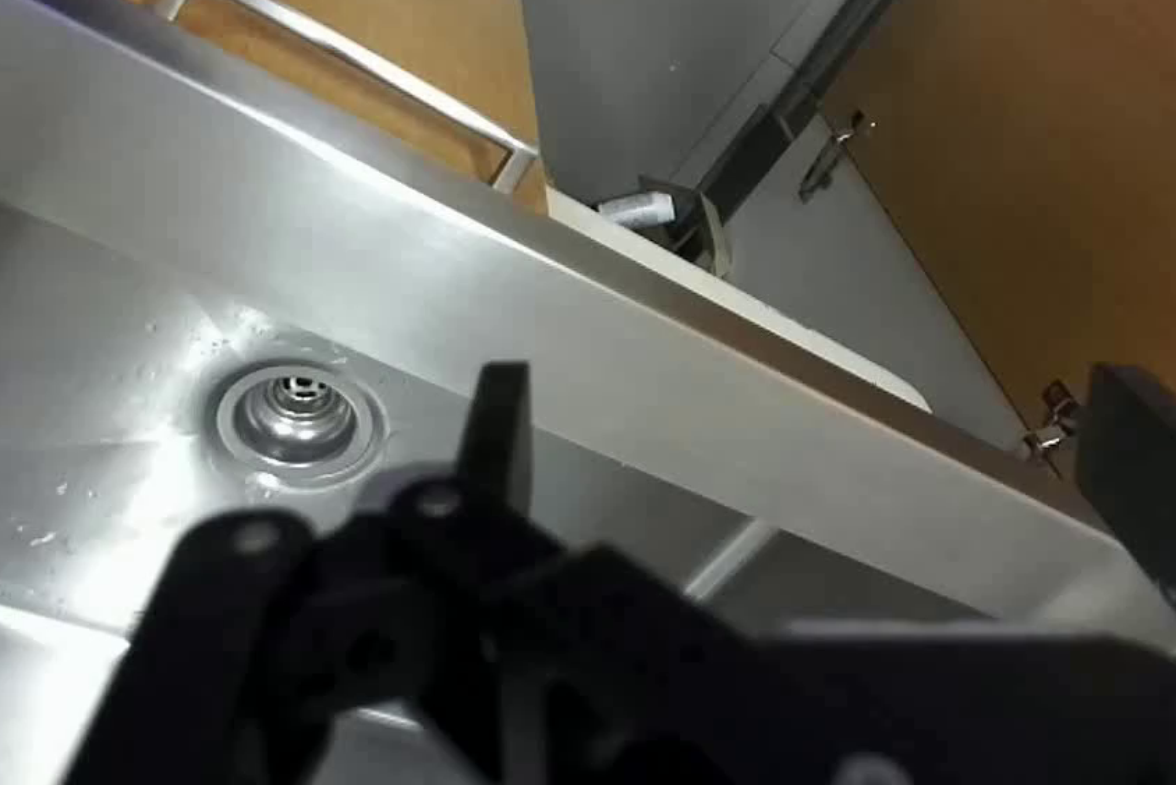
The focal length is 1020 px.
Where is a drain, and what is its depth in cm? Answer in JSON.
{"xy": [296, 413], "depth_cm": 75.7}
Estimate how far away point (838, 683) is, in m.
0.082
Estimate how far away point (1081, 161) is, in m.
0.823
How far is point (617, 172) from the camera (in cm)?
134.5
